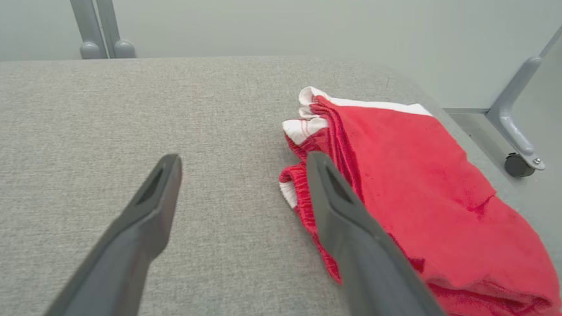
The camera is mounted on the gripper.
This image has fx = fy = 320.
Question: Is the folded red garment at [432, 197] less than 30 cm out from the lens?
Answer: Yep

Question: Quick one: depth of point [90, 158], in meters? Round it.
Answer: 0.23 m

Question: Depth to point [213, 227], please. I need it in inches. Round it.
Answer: 8 in

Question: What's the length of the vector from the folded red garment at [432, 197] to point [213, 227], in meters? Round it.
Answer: 0.14 m

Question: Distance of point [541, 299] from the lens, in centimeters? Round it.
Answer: 19 cm

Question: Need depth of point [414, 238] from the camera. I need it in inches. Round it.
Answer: 7 in

